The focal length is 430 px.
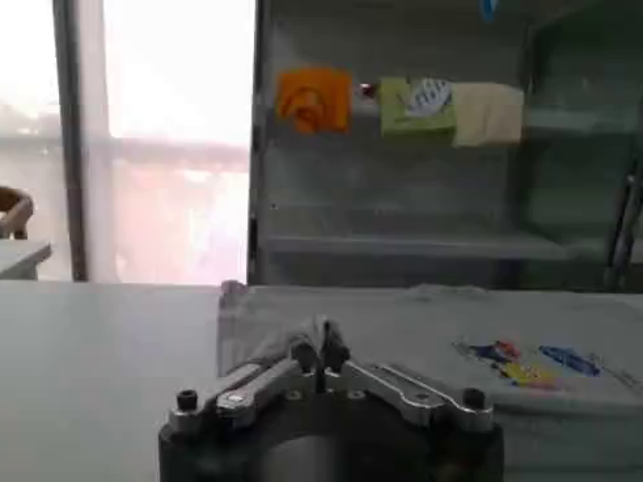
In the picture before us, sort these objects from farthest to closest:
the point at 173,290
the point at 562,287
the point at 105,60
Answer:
the point at 105,60 > the point at 562,287 > the point at 173,290

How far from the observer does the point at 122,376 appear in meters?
0.36

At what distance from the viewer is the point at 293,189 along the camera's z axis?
1.50m

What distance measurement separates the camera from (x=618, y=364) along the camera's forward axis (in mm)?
467

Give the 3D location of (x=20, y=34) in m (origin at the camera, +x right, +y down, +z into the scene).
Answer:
(-1.101, -0.754, 1.499)

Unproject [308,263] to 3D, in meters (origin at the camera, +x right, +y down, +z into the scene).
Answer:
(-0.050, 0.082, 1.537)

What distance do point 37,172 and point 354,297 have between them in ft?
5.20

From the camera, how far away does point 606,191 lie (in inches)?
47.31

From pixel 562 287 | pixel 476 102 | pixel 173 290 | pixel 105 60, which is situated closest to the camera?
pixel 173 290

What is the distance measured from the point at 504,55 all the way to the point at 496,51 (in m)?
0.03

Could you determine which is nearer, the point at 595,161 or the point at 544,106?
the point at 595,161

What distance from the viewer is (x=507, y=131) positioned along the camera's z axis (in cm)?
116.4

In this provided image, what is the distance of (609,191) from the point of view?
1192mm

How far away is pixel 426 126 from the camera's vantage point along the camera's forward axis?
43.82 inches

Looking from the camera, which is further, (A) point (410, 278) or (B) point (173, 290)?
(A) point (410, 278)

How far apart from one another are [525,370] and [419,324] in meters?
0.12

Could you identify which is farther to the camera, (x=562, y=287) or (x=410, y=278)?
(x=410, y=278)

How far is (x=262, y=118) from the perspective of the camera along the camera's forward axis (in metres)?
1.41

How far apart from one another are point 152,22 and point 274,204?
0.79m

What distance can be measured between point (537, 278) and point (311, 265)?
0.76m

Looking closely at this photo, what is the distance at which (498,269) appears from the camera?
1.63 metres

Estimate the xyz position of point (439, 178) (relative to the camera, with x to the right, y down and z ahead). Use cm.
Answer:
(41.3, -21.9, 156.2)

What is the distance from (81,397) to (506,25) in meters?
1.64
